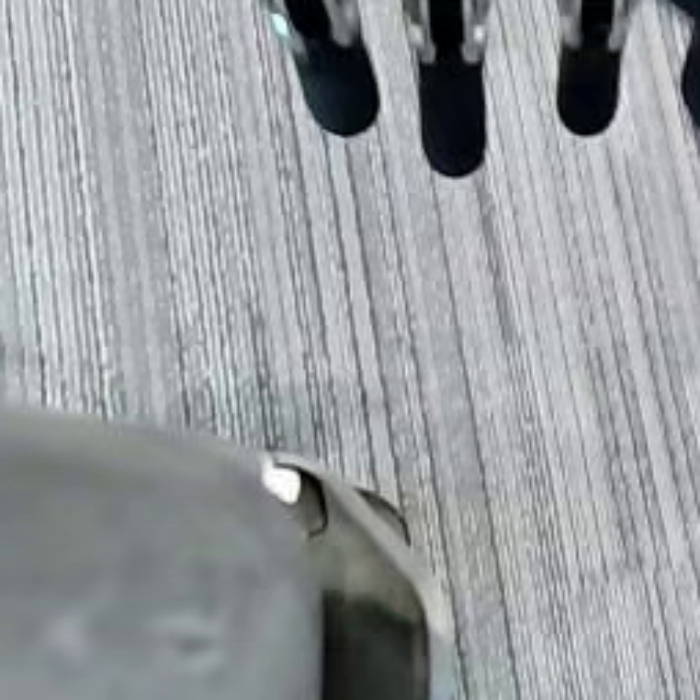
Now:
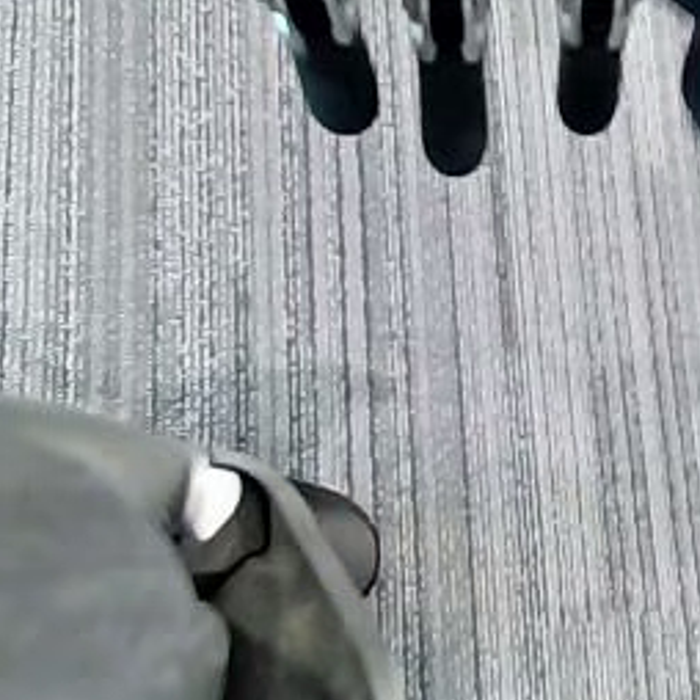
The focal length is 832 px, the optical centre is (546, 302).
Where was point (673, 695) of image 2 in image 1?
[690, 641]
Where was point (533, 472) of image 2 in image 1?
[542, 452]
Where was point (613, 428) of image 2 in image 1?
[612, 404]
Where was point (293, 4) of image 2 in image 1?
on the gripper
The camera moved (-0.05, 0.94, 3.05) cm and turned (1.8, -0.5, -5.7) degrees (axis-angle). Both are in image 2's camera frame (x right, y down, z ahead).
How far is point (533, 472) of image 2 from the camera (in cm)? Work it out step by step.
Match in image 1: (542, 452)
Lens distortion: small
Without the rotation = (542, 452) rotated by (-1.8, 0.5, 5.7) degrees = (533, 478)
Disparity in y = 478 - 472 = 6 px, too small to triangulate
Estimated depth ~ 41.9 cm
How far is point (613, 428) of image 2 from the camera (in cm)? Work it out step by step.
Match in image 1: (612, 404)
Lens distortion: small
Without the rotation = (612, 404) rotated by (-1.8, 0.5, 5.7) degrees = (608, 437)
Disparity in y = 437 - 428 = 9 px, too small to triangulate
Estimated depth ~ 44.1 cm
